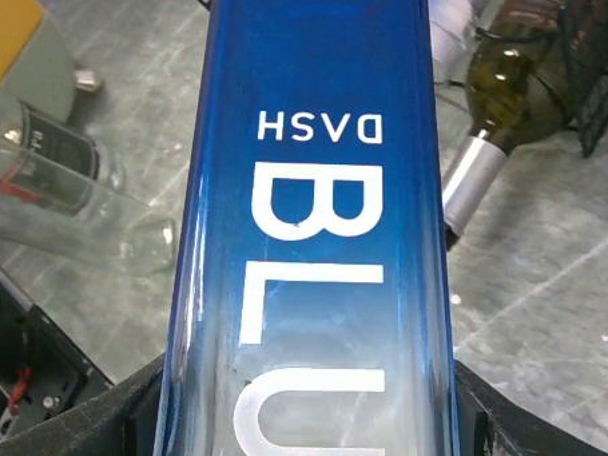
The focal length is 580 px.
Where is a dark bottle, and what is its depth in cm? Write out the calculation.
Pixel: (519, 100)
Opposite edges: (467, 102), (565, 124)
Size in pixels = sqrt((565 - 467)**2 + (124 - 102)**2) = 100 px
Physical size ~ 6.1 cm
Distance = focal length * physical size / size in pixels = 580 * 6.1 / 100 = 35.4 cm
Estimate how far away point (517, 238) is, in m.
0.39
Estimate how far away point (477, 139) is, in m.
0.35
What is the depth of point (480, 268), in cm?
39.9
